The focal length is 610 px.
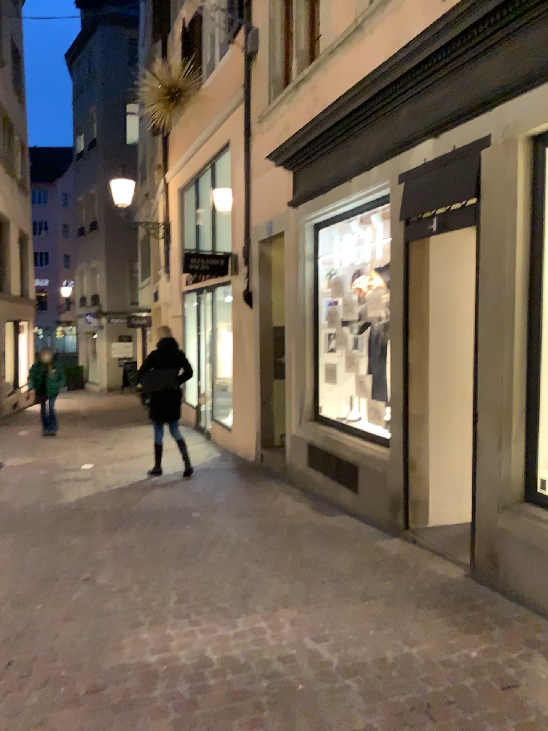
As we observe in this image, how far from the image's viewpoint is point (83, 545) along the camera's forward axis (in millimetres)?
4355

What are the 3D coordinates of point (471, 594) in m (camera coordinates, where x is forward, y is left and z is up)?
(3.30, -1.08, -1.28)

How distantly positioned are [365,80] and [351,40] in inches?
30.1

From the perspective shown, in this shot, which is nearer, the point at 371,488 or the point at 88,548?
the point at 88,548

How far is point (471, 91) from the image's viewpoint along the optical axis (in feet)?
11.4

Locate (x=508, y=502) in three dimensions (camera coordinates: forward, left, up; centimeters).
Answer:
(335, -130, -80)

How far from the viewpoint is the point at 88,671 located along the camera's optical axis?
2.62m

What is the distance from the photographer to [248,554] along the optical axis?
161 inches

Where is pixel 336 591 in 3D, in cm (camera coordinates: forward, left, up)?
(341, -36, -131)

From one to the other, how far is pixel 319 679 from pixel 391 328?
8.02 ft

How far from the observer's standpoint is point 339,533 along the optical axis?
4.45 meters

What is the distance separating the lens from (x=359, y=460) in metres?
4.96

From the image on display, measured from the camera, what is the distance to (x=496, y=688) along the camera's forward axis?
2.39 m

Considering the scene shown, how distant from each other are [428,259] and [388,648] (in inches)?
104

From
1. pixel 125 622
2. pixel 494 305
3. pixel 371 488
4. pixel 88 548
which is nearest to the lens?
pixel 125 622

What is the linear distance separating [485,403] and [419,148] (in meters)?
1.73

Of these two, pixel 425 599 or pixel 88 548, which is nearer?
pixel 425 599

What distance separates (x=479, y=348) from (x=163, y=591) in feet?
7.49

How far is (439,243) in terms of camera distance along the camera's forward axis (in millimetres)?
4371

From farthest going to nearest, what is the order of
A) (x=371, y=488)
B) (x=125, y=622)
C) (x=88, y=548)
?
1. (x=371, y=488)
2. (x=88, y=548)
3. (x=125, y=622)

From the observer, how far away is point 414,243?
4180 millimetres

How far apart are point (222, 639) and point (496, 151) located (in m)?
2.89
